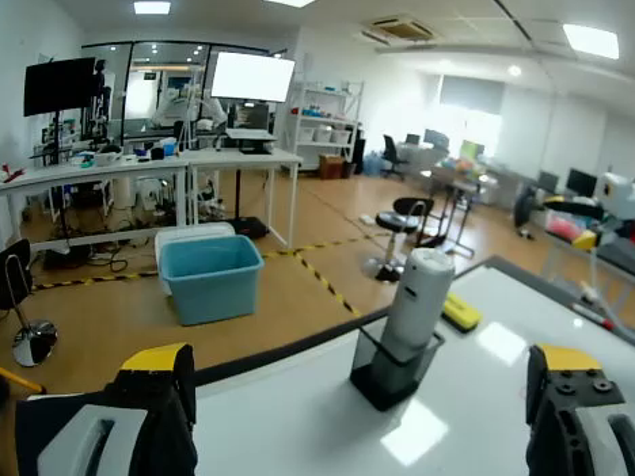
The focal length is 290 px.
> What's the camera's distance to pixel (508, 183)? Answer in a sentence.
The image puts pixel (508, 183) at a depth of 422 centimeters.
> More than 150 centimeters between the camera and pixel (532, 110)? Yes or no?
yes
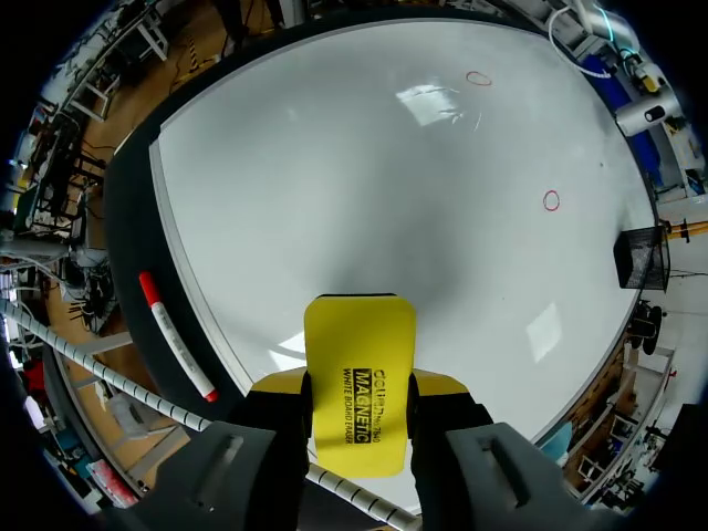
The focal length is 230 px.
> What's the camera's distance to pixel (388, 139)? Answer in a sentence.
The image puts pixel (388, 139) at a depth of 17 centimeters.
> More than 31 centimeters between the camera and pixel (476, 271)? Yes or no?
no
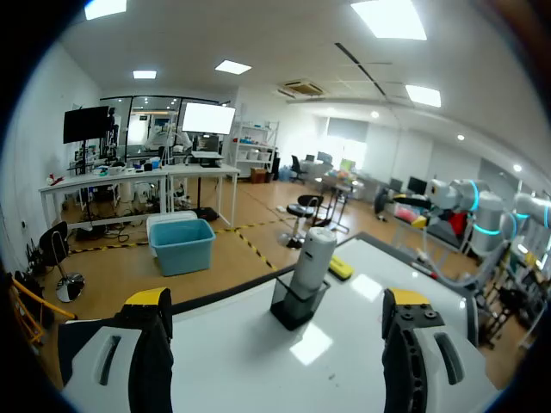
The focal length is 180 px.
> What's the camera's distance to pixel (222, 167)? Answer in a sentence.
The image puts pixel (222, 167) at a depth of 201 centimeters.
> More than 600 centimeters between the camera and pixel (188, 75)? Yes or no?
no
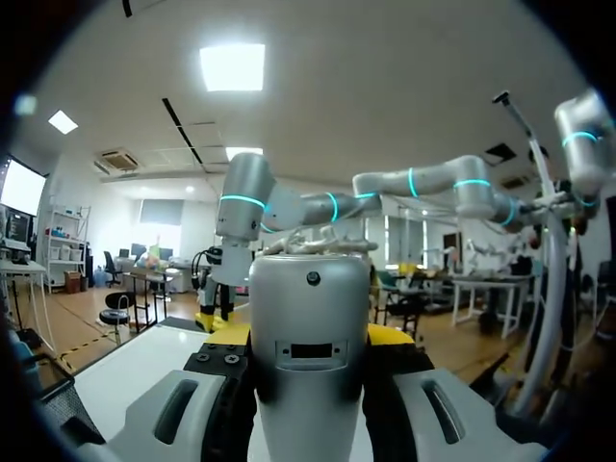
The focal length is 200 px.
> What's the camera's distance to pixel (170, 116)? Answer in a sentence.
The image puts pixel (170, 116) at a depth of 174 centimeters.
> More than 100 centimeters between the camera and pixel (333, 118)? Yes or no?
yes
